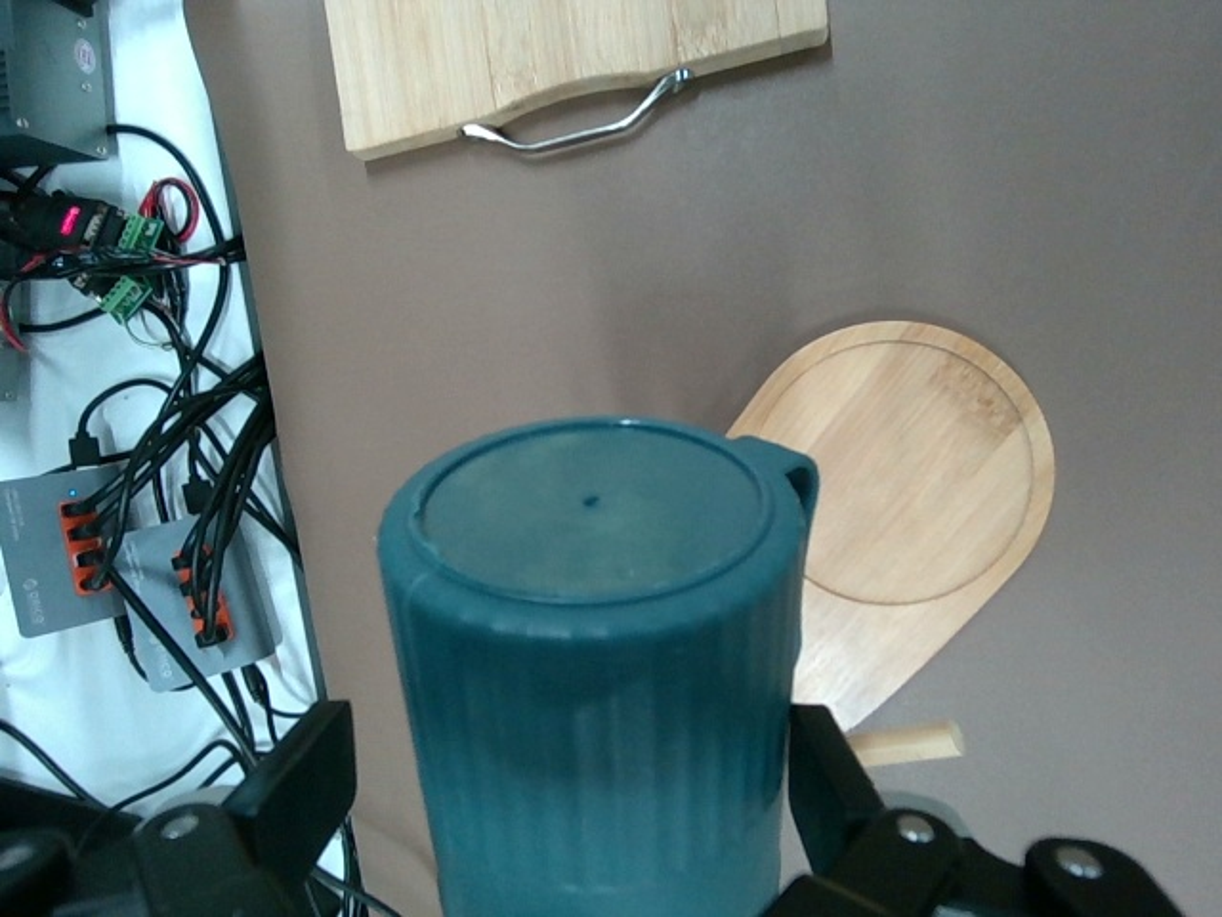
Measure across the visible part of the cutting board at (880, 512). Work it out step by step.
Actual span ≈ 13.8 cm
Edge pixels: (758, 389), (976, 608)
Span in pixels = √((976 − 758)² + (608 − 389)²) = 309 px
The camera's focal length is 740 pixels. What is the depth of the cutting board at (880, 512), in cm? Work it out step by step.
Depth = focal length × actual span ÷ span in pixels = 740 × 13.8 ÷ 309 = 33.0 cm
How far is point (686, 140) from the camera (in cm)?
34.9
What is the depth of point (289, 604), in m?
0.45
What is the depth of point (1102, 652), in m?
0.33
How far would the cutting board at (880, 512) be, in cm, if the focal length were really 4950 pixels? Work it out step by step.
Depth = focal length × actual span ÷ span in pixels = 4950 × 13.8 ÷ 309 = 221.1 cm
